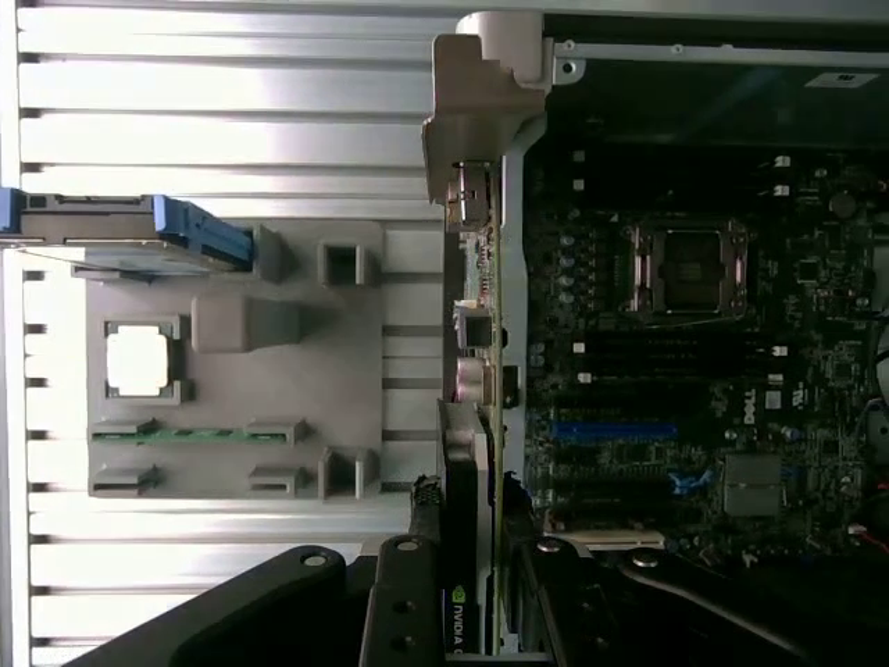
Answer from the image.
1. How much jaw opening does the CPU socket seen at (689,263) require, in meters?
approx. 0.086 m
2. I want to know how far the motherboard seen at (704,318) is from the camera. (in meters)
approx. 0.400 m
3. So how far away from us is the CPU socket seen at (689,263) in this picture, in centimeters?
approx. 39.8 cm
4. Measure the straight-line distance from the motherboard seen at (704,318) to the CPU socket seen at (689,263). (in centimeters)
approx. 4.2 cm
